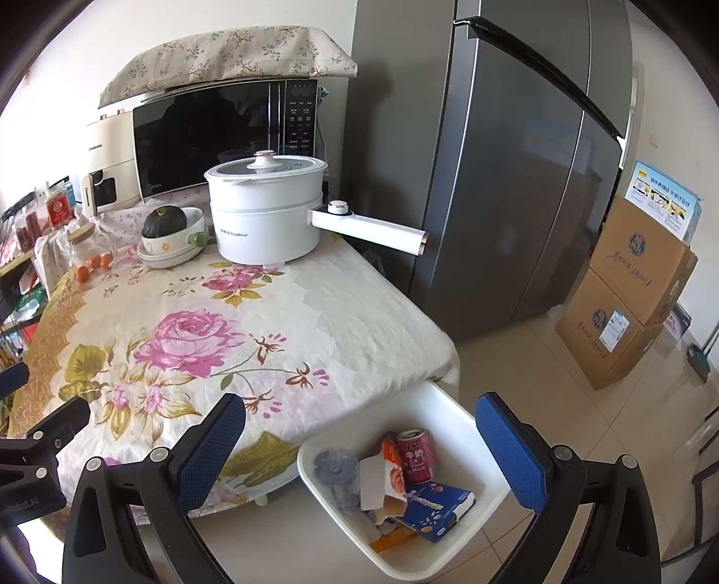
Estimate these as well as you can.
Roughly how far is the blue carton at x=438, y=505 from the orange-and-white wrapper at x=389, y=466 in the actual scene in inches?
3.8 in
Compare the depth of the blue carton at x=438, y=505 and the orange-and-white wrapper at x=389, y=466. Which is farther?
the orange-and-white wrapper
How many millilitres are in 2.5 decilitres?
2.5 decilitres is 250 millilitres.
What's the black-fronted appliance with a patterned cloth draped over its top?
A microwave oven
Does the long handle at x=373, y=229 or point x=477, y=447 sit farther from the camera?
the long handle at x=373, y=229
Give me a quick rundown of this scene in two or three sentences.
It's an indoor kitchen or dining area with a cloth-covered table holding a microwave, a white lidded pot and some bowls. A big grey fridge stands behind it, with cardboard boxes stacked on the tiled floor to the right. In front, between the gripper jaws, there's a white bin with a can and some empty packaging in it.
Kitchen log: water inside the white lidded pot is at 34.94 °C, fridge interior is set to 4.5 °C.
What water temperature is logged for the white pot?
The water in the white pot is logged at 34.94 °C.
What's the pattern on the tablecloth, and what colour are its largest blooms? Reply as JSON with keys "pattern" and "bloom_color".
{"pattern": "floral", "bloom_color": "pink"}
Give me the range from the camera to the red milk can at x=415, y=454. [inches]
15.5 in
